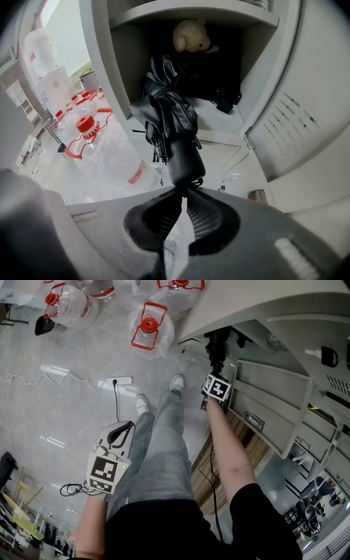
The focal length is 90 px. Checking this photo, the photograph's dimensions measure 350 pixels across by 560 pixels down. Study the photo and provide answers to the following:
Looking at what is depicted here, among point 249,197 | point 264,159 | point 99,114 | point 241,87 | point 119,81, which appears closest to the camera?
point 264,159

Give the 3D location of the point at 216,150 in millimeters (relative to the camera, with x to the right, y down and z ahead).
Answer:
(99, 25, 205)

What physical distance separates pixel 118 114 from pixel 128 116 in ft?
0.073

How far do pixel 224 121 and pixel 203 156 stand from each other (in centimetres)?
10.4

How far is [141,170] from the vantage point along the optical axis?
0.410m

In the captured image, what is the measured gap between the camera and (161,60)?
149mm

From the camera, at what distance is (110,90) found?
14.0cm

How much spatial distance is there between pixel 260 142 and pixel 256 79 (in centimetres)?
13.6

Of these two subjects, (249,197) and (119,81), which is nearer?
(119,81)

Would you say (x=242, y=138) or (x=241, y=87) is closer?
(x=242, y=138)

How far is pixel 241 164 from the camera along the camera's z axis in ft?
0.750

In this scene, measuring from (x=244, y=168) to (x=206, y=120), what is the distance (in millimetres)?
210

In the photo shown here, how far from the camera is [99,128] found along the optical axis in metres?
0.272

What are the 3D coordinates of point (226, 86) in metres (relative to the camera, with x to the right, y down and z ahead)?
(0.137, -0.149, 0.206)

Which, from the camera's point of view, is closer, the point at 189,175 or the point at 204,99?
the point at 189,175

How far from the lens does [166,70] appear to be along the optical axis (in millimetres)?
149

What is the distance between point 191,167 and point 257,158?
4.27 inches

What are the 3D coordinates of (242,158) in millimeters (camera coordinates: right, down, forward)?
(179, 47, 202)

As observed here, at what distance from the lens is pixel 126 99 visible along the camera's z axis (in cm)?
17.5

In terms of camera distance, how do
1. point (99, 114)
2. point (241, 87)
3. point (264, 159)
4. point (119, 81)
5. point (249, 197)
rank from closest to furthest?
point (264, 159) → point (119, 81) → point (241, 87) → point (99, 114) → point (249, 197)

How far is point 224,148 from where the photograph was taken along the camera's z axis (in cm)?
19.2

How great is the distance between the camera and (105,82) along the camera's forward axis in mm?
128

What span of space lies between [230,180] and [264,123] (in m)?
0.318
